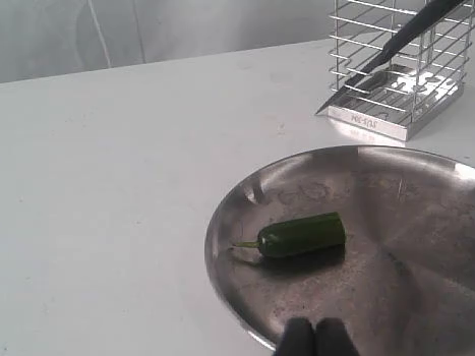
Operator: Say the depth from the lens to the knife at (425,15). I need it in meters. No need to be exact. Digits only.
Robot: 0.50
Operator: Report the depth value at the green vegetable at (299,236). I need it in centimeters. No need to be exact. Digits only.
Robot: 36
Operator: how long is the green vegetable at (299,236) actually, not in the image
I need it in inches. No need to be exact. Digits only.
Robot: 3
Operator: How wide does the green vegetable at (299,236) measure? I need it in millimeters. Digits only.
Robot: 26
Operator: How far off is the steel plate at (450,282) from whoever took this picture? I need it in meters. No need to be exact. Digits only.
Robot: 0.35
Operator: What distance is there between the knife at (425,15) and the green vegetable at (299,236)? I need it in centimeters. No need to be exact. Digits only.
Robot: 29
